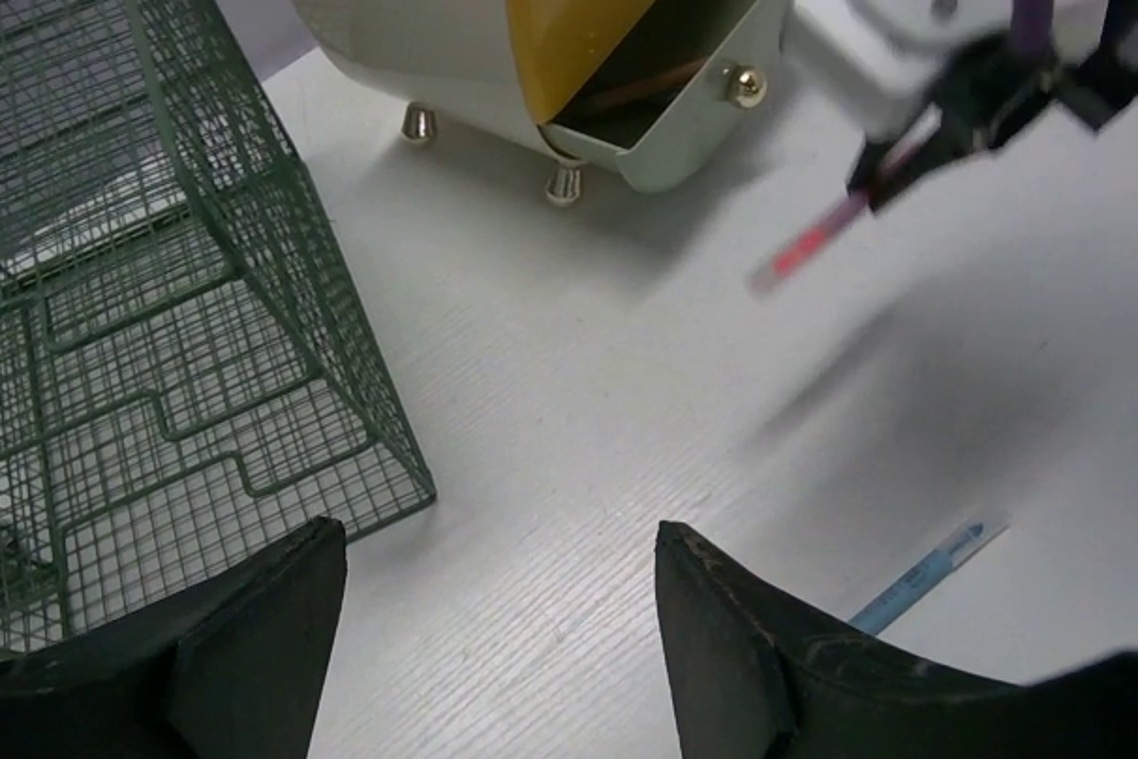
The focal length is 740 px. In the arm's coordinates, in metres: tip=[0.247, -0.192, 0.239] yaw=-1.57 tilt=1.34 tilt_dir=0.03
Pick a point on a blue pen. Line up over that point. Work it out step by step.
Blue pen: pixel (964, 542)
Going straight down, the gripper lands at: (582, 699)
Offset right in the picture ≈ 0.187 m
Offset up in the picture ≈ 0.068 m
Picture right, in the arm's axes = (cos(yaw), sin(yaw)) = (cos(-1.57), sin(-1.57)) = (0.001, -1.000)
Picture up, in the arm's axes = (-sin(yaw), cos(yaw)) = (1.000, 0.001)
Move = offset right · picture right + offset up · picture up = 0.187 · (0.001, -1.000) + 0.068 · (1.000, 0.001) = (0.068, -0.187) m
New position = tip + move = (0.247, -0.192) + (0.068, -0.187) = (0.315, -0.379) m
Length of the move = √(0.068² + (-0.187)²) = 0.199 m
Lined up already (within 0.02 m)? 0.199 ≥ 0.02, so no
